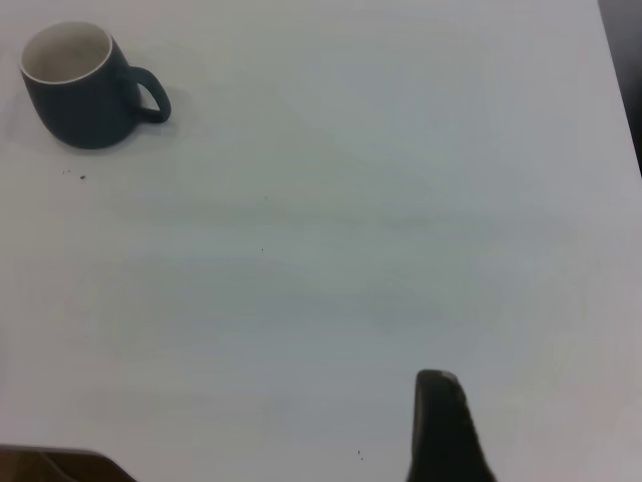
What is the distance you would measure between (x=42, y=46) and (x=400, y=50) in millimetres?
348

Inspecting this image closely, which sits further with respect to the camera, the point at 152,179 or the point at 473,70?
the point at 473,70

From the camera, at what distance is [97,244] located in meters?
0.54

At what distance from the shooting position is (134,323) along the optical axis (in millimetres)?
500

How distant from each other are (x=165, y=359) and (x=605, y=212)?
0.40 meters

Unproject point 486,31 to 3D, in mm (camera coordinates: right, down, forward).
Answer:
(182, -229, 658)

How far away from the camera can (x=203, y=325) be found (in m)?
0.50

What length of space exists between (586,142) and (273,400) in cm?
37.8

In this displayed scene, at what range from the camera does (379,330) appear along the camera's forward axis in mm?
492

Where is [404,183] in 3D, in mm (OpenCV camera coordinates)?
(82, -58, 563)

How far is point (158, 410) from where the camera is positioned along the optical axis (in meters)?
0.47

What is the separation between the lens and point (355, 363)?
480 mm

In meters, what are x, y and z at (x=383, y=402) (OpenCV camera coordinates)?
(0.052, 0.118, 0.464)

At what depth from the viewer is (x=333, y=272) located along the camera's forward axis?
1.703 ft

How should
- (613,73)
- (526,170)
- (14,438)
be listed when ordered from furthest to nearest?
(613,73)
(526,170)
(14,438)

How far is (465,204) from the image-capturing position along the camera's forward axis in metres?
0.55

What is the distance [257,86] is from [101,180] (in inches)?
7.12

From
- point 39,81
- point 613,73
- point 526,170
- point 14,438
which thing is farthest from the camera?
point 613,73

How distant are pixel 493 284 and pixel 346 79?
262 mm

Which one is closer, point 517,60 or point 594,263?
point 594,263

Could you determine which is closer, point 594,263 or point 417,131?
point 594,263

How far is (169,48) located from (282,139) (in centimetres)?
17.5

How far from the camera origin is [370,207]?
551mm
